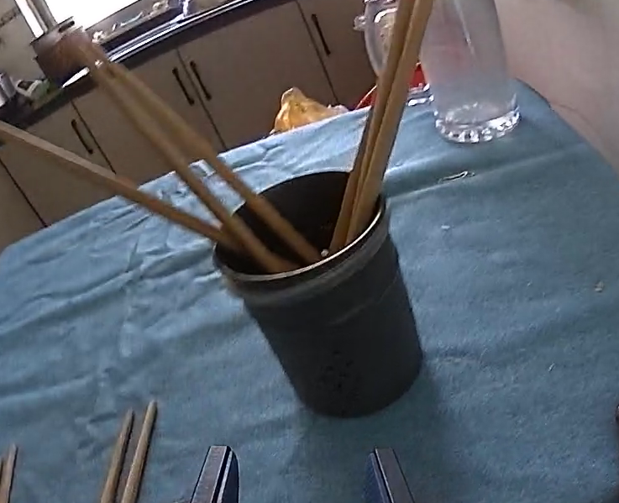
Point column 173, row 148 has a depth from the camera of 221 millimetres.
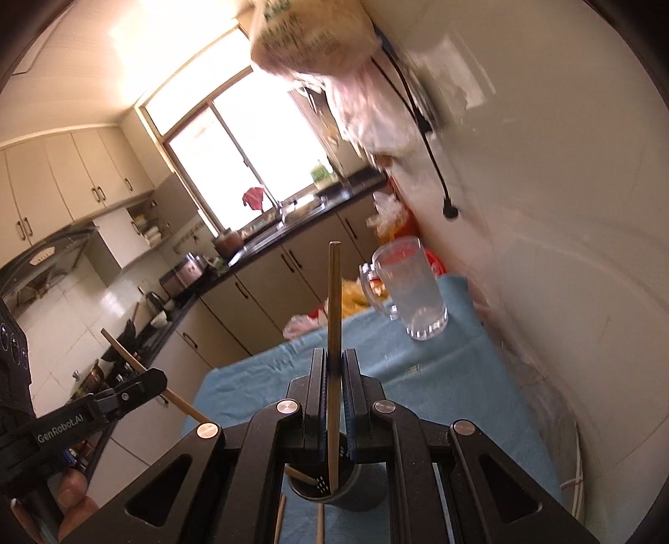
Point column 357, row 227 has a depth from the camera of 1383 millimetres.
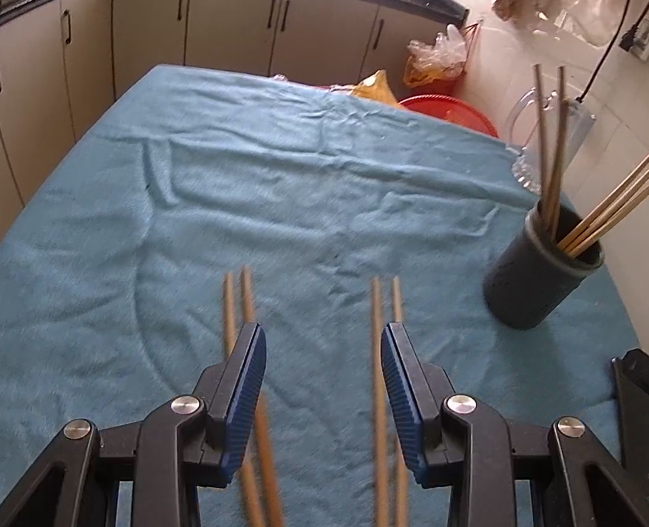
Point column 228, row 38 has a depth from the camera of 1246 millimetres.
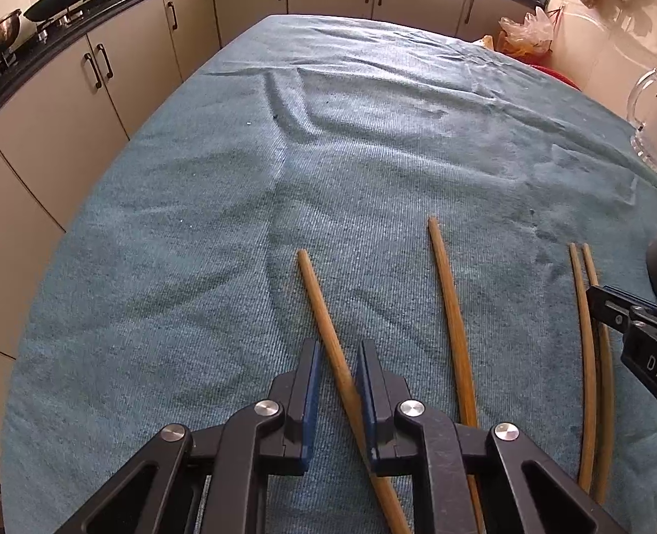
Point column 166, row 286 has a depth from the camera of 138 millimetres.
